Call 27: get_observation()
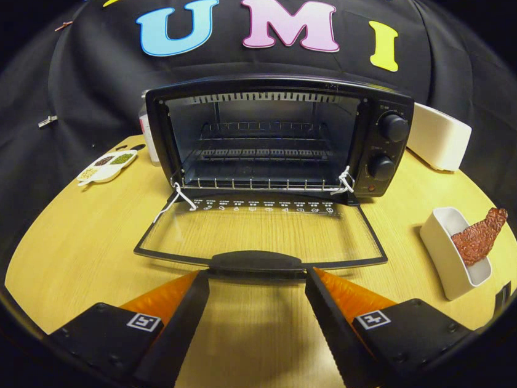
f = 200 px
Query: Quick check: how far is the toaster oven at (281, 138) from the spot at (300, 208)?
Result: 0.184m
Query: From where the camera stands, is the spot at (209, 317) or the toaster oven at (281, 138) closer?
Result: the spot at (209, 317)
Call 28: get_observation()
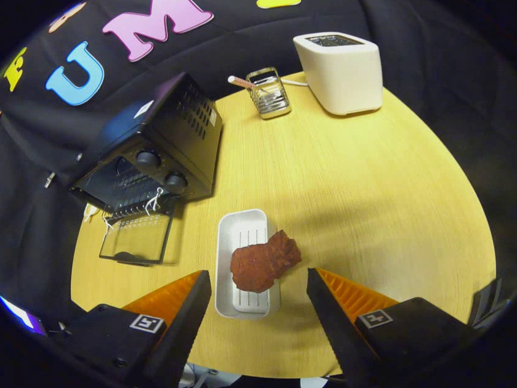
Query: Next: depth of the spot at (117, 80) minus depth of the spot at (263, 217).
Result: 0.220m
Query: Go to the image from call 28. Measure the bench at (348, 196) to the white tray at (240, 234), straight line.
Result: 0.173m
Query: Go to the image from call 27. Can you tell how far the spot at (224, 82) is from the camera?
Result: 0.178m
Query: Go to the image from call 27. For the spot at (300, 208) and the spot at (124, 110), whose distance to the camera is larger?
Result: the spot at (124, 110)
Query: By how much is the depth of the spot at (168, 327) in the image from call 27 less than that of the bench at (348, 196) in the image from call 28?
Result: 0.211m
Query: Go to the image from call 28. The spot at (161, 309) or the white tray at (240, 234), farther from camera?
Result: the white tray at (240, 234)
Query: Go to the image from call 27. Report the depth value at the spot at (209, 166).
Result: 0.334m
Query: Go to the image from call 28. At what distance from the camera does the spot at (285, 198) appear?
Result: 0.314m
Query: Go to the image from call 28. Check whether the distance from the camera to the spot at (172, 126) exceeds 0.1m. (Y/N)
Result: Y
